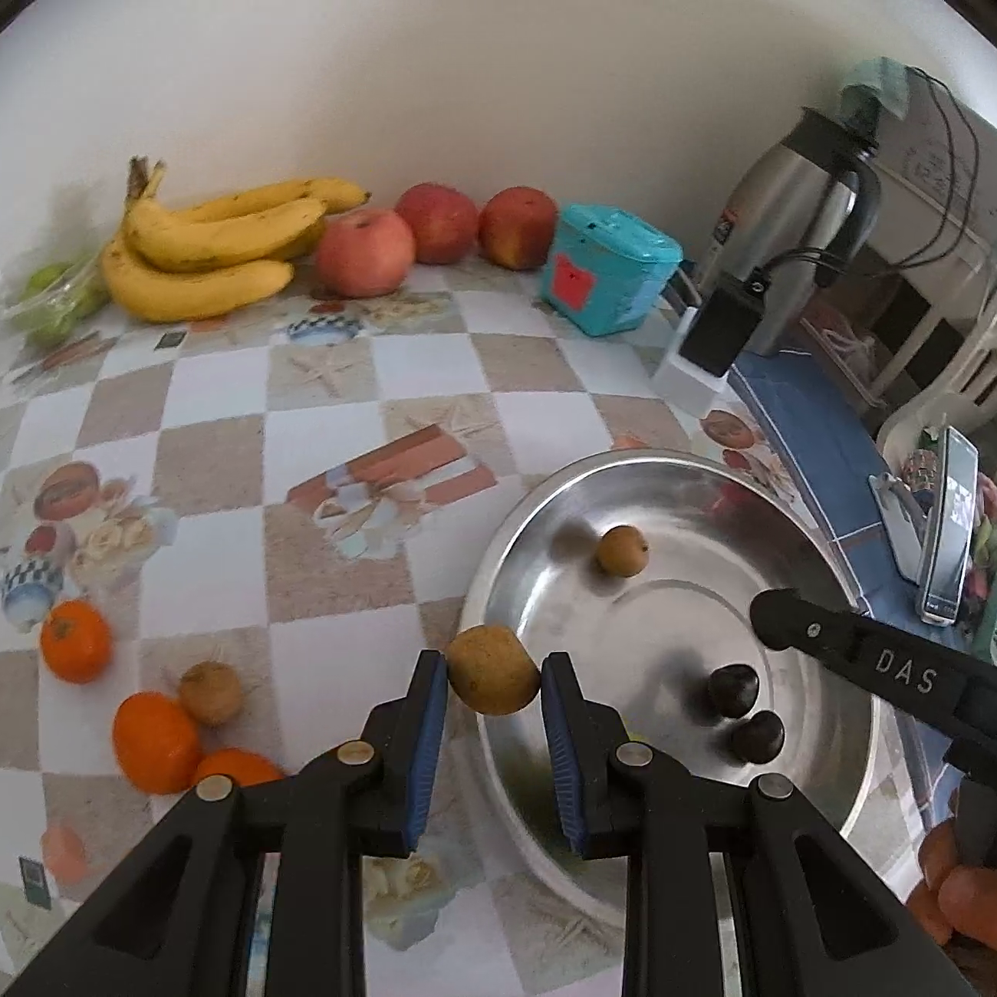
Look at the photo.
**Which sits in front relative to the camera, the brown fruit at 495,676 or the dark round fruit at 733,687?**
brown fruit

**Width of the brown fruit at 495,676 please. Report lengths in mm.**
21

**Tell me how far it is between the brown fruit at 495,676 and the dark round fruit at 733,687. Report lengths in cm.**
13.7

